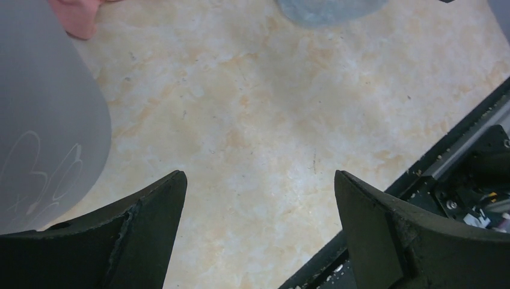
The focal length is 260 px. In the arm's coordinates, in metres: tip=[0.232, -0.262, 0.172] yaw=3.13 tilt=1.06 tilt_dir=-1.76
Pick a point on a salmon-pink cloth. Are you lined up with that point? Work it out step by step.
Salmon-pink cloth: pixel (70, 13)
Going straight down, the gripper lands at: (217, 183)
Error right in the image ~ -0.154 m
Error up in the image ~ 0.159 m
Image right, in the arm's axes = (cos(yaw), sin(yaw)) = (cos(3.13), sin(3.13)) = (-1.000, 0.012)
Image up, in the arm's axes = (-sin(yaw), cos(yaw)) = (-0.012, -1.000)
Move = error right * image right + error up * image up = -0.154 * (-1.000, 0.012) + 0.159 * (-0.012, -1.000) = (0.152, -0.161) m
Target = tip + move = (0.232, -0.262) + (0.152, -0.161) = (0.384, -0.423) m
Distance to move = sqrt(0.152**2 + (-0.161)**2) = 0.221 m
Lined up (within 0.02 m)? 0.221 >= 0.02, so no
